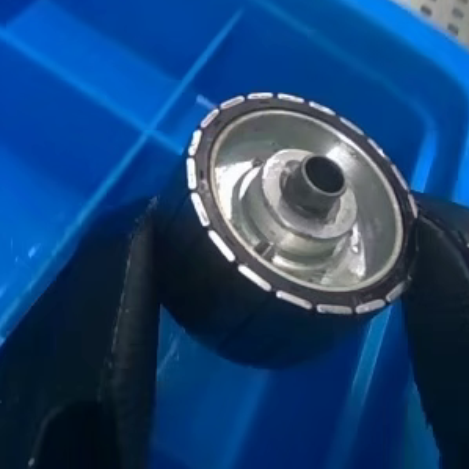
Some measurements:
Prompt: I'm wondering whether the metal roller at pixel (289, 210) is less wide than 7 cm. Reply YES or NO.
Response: YES

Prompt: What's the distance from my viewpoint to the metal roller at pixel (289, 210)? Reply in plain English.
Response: The depth of the metal roller at pixel (289, 210) is 3.4 in.

